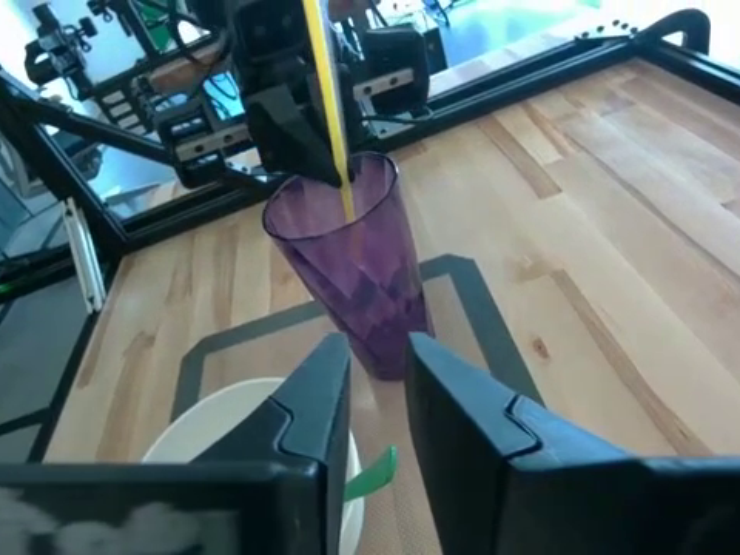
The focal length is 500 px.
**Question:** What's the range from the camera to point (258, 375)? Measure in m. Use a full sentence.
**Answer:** The distance from the camera to point (258, 375) is 0.438 meters.

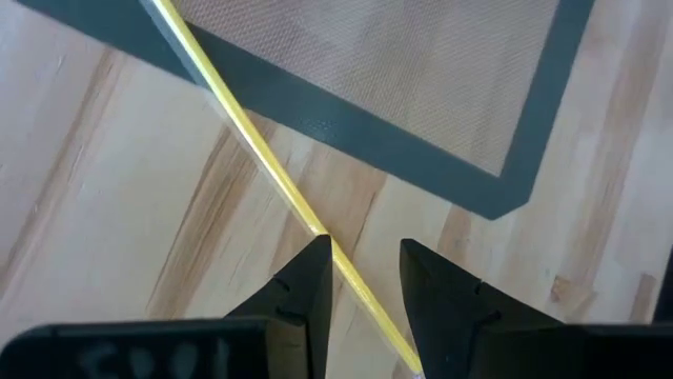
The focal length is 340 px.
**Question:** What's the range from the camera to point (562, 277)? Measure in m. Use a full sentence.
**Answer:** The distance from the camera to point (562, 277) is 0.236 meters.

